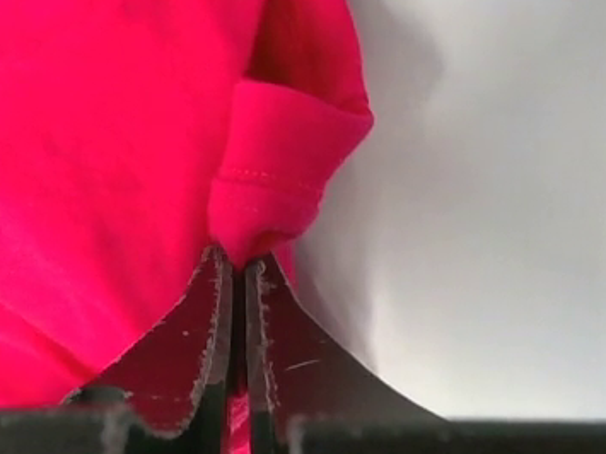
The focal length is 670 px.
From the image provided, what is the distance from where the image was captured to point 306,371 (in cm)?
9.3

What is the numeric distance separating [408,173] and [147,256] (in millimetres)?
76

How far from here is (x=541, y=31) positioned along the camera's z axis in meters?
0.163

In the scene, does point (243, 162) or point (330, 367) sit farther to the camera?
point (243, 162)

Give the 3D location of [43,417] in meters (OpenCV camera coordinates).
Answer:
(-0.014, 0.010, 0.037)

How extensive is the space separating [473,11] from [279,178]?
0.061 meters

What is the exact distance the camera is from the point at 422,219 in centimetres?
19.0

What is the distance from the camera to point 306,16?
18.1 centimetres

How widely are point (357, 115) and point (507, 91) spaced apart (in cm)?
3.6

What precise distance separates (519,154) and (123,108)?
0.104 meters

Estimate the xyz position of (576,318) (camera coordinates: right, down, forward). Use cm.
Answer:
(6.7, 2.2, 17.6)

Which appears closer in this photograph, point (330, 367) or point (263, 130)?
point (330, 367)

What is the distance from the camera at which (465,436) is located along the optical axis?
38mm

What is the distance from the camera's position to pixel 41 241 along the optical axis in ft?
0.625

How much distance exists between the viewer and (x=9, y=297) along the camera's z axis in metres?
0.201

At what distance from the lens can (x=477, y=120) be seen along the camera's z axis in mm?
175

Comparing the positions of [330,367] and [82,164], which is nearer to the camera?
[330,367]

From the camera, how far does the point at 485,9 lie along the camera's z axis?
16.8cm

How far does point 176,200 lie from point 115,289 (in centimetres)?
3.1

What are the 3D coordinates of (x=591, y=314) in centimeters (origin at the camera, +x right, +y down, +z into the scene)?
(7.0, 2.1, 17.4)

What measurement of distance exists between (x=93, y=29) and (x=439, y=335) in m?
0.127
